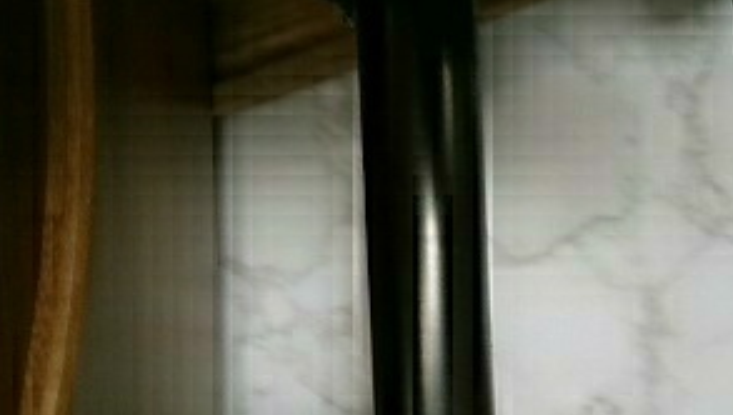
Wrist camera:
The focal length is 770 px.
Input: Distance from the point at (724, 391) to the point at (281, 101), in centimetres? No need to be exact. Spell it out.
Output: Fifteen centimetres.
Input: So how far away from us is the point at (606, 158) in this picture, in centimetres? No need to be exact. Spell it out.
Output: Twenty-one centimetres.
Input: Need depth of the point at (263, 206) from the camera. (Unit: centimetres) No need to be exact. Spell it out.
Output: Twenty-one centimetres.
Input: what is distance of the point at (516, 158) to the camera
(Unit: centimetres) No need to be exact. Spell it out.
Output: Twenty-one centimetres.
Input: How far does the point at (516, 158) sit from the point at (263, 206), in centimetres? No need to be exact. Spell it out.
Output: Seven centimetres.
Input: Please tell me the depth of the point at (724, 391) as seen from the camera. (Unit: centimetres) No need to be exact. Spell it out.
Output: Twenty-one centimetres.
